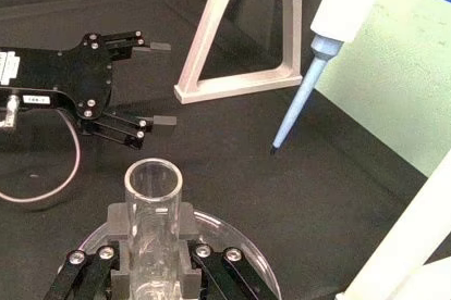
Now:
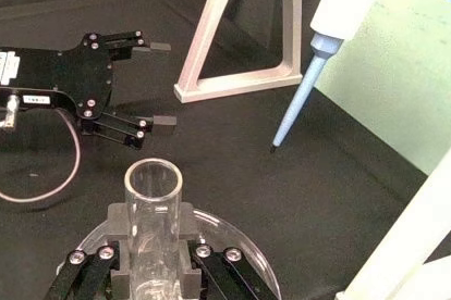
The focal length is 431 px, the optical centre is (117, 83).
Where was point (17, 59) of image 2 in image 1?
[18, 59]
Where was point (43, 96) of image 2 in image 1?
[43, 96]
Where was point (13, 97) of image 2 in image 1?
[13, 97]
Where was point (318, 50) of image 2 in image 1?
[318, 52]
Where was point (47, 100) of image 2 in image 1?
[47, 100]
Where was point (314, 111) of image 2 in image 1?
[314, 112]
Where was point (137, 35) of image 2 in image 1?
[137, 35]
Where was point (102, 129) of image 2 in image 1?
[103, 130]
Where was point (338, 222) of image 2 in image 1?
[337, 223]
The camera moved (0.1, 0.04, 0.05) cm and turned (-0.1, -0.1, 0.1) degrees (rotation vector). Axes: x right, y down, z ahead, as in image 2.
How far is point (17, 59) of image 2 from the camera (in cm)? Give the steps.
Same point in image 1: (18, 59)
Lens distortion: small
Without the rotation = (18, 59) rotated by (0.1, 0.1, -0.1) degrees = (19, 58)
Disparity in x = 19 - 17 = 2 px, too small to triangulate
Depth by eye ~ 34.7 cm
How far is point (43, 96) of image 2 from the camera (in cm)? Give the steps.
Same point in image 1: (43, 96)
Lens distortion: small
Without the rotation = (43, 96) rotated by (0.1, 0.1, -0.1) degrees = (44, 95)
Disparity in x = 44 - 43 = 1 px, too small to triangulate
Depth by eye ~ 33.5 cm
